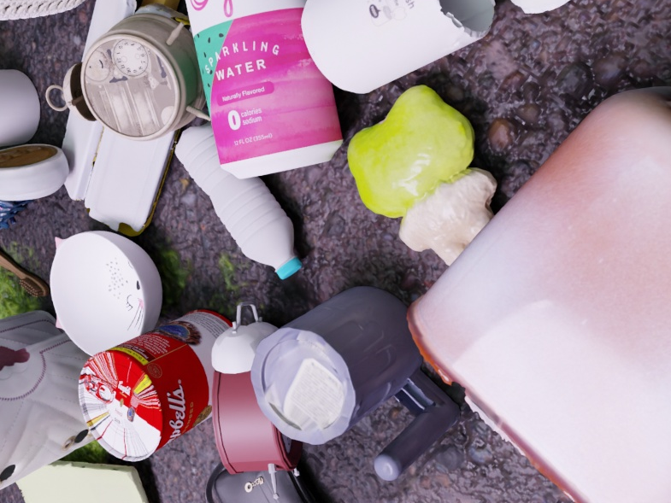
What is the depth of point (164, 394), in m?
0.589
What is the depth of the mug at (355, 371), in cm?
53.6
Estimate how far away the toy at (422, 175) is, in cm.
51.7
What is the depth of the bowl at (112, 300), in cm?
69.9
